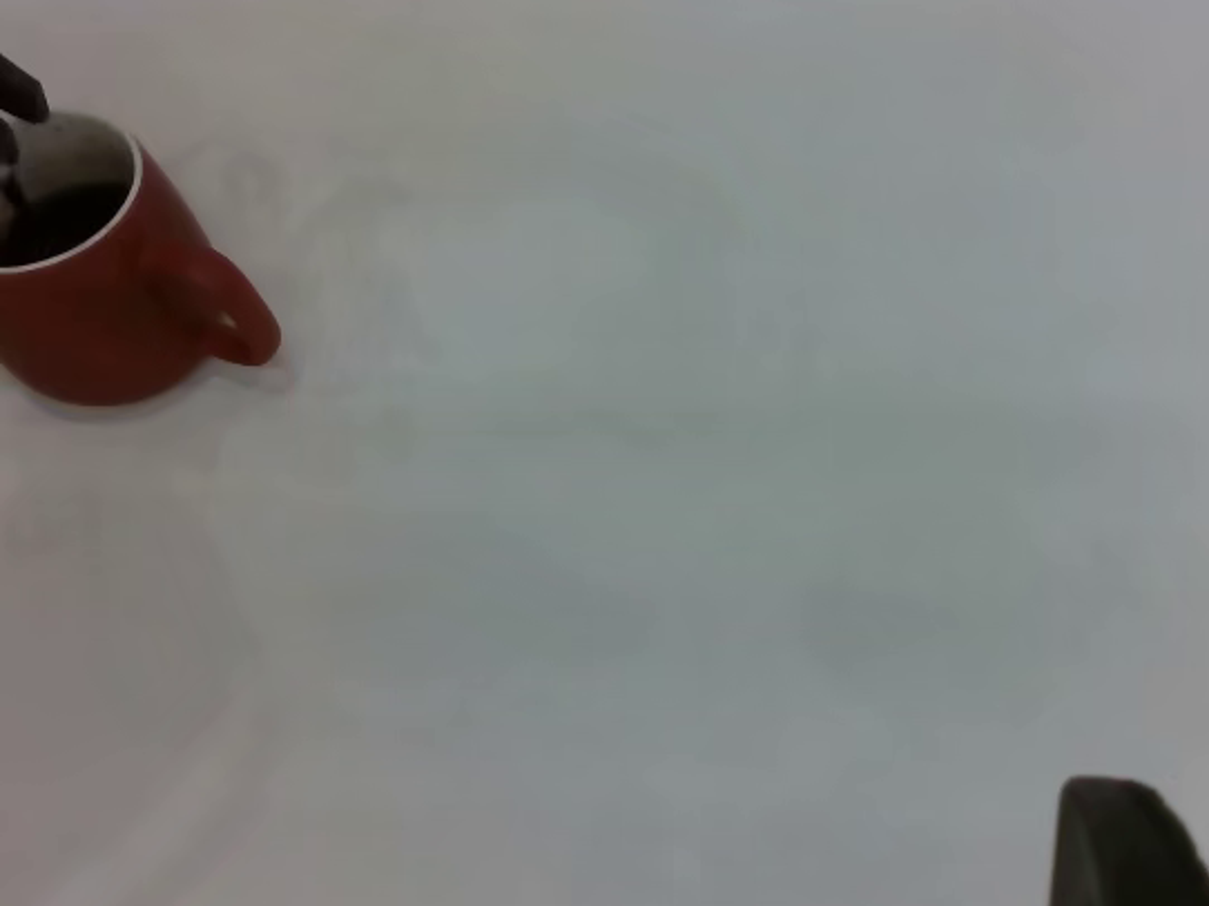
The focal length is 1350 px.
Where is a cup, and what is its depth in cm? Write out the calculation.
Location: (101, 288)
Edge pixels: (140, 143), (140, 400)
Size in the image = 400 - 143 = 257 px
Actual size ~ 10.6 cm
Depth = focal length * actual size / size in the image = 1350 * 10.6 / 257 = 55.7 cm
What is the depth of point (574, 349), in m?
0.569
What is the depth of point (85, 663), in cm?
49.8
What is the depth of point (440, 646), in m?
0.504
